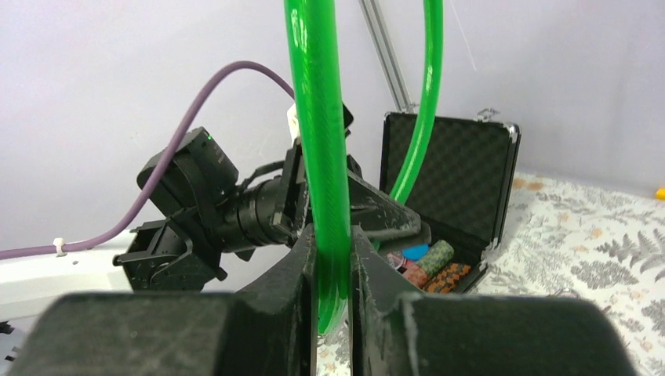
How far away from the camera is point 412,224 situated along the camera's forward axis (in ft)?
0.699

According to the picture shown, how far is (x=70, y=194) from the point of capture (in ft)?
1.917

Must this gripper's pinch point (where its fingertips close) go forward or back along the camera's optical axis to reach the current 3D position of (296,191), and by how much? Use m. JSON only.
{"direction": "forward", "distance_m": 0.113}

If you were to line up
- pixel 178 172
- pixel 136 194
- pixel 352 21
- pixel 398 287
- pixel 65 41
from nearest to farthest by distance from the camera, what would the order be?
pixel 398 287 < pixel 178 172 < pixel 65 41 < pixel 136 194 < pixel 352 21

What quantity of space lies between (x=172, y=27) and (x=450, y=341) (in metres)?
0.714

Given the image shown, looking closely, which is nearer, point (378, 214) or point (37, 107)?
point (378, 214)

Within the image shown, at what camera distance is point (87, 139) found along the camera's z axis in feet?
1.893

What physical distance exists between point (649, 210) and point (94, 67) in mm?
934

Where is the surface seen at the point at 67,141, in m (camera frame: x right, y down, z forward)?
(-0.451, -0.085, 0.564)

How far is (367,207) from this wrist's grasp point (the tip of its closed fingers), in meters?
0.088

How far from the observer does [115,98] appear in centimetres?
58.4

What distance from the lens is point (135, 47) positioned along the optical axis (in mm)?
580

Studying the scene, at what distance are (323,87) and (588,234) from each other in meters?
0.625

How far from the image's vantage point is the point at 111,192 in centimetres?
61.6

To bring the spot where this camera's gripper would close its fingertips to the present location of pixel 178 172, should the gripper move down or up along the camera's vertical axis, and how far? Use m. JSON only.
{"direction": "up", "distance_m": 0.034}

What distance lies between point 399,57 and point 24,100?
0.734 metres

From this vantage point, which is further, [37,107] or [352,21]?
[352,21]

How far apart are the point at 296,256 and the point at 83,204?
65.8 cm

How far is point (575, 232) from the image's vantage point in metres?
0.559

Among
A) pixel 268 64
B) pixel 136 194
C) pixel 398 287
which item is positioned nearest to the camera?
pixel 398 287

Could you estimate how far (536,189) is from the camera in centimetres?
67.4

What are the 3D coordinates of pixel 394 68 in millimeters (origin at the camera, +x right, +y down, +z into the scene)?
(148, -309, 848)

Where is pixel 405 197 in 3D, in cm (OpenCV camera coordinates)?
(5.0, 0.4, 24.1)

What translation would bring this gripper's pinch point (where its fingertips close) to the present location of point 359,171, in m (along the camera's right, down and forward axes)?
(0.023, -0.037, 0.163)

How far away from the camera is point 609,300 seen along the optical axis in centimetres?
45.4

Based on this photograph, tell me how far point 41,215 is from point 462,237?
724 millimetres

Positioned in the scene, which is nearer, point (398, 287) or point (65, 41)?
point (398, 287)
